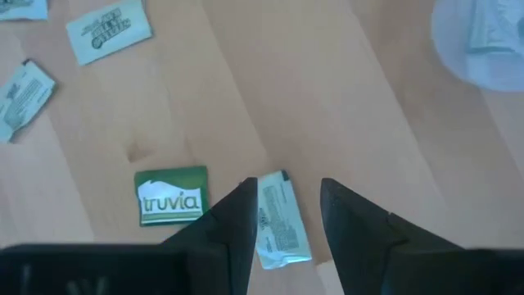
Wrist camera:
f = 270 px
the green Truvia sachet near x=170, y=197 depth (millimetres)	187
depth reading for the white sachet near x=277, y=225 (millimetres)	180
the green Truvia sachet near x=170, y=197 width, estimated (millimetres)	53
